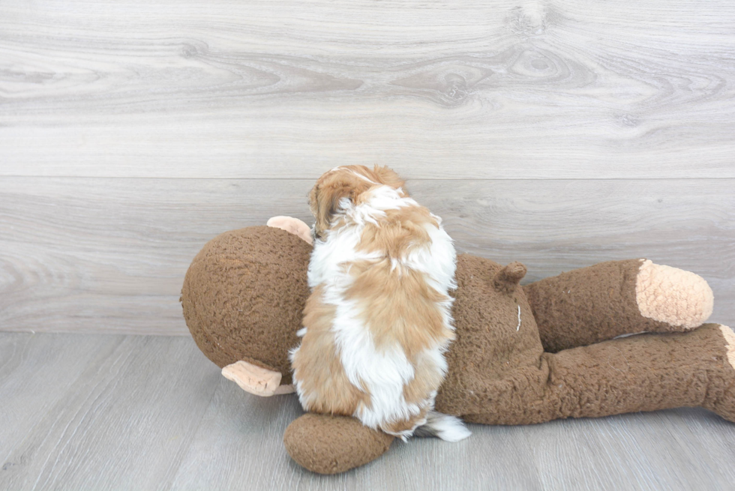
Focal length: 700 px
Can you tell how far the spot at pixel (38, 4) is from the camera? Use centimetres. 78.0 centimetres
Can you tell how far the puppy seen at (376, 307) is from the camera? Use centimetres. 61.8 centimetres
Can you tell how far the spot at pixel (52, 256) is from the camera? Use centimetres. 86.5 centimetres
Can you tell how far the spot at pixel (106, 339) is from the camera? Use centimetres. 88.9 centimetres
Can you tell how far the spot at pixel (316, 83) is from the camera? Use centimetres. 77.1 centimetres
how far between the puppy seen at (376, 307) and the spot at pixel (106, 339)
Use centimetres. 43.8 centimetres
